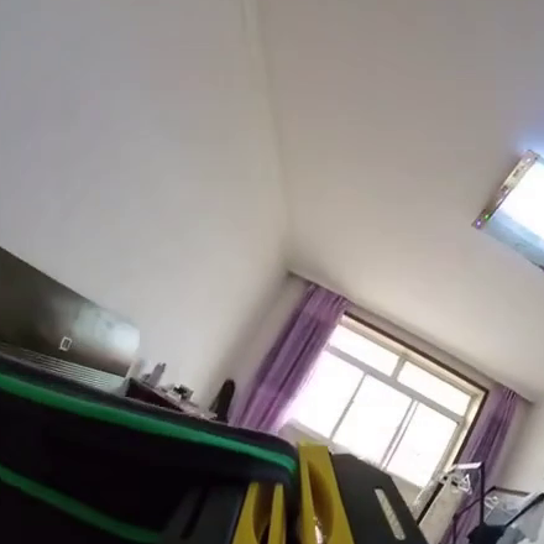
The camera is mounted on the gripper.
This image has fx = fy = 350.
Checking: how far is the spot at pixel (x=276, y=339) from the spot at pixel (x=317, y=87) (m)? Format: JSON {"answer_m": 3.47}
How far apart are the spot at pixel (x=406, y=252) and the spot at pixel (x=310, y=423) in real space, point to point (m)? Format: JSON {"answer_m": 2.73}
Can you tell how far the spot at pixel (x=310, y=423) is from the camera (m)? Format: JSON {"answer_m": 4.63}
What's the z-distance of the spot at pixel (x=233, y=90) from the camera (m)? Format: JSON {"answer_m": 2.54}
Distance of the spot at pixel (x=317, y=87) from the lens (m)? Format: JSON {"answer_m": 2.55}
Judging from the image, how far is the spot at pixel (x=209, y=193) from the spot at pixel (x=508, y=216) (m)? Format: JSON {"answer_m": 2.31}
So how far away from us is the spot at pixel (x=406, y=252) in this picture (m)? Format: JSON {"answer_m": 3.63}
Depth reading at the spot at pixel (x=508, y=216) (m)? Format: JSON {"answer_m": 2.37}
